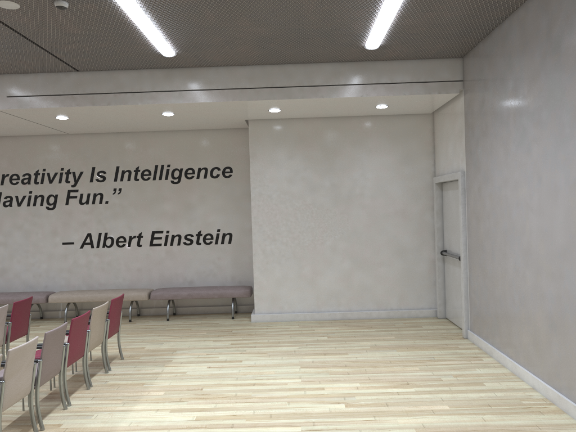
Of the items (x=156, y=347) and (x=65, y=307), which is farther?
(x=65, y=307)

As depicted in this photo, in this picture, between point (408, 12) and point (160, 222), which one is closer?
point (408, 12)

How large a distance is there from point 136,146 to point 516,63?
6.77m

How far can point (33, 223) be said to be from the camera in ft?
31.4

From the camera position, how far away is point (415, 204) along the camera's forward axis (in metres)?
8.62

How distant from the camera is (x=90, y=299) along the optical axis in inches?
354

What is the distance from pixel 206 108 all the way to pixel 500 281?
4.74m

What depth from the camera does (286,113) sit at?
8.17 meters

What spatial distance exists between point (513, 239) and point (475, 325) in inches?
70.9

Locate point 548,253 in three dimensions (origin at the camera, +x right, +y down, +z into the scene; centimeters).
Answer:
(253, 36, 484)

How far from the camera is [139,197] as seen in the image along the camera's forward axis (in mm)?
9535

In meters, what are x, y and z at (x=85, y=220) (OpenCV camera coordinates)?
(-3.89, 0.08, 9.56)

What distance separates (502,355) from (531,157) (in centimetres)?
241

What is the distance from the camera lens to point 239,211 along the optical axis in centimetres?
952

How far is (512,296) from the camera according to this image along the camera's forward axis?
5683 mm

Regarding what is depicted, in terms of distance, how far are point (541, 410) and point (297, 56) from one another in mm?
5017

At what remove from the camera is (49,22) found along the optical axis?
5.28m

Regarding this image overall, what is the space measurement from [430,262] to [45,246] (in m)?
7.18

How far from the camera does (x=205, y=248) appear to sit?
9.54m

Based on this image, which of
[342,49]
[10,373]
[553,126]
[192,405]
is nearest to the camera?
[10,373]

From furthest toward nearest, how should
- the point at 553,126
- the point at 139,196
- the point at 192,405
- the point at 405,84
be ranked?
1. the point at 139,196
2. the point at 405,84
3. the point at 192,405
4. the point at 553,126

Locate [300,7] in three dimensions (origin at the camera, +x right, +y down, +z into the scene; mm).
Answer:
(130, -2137, 5104)
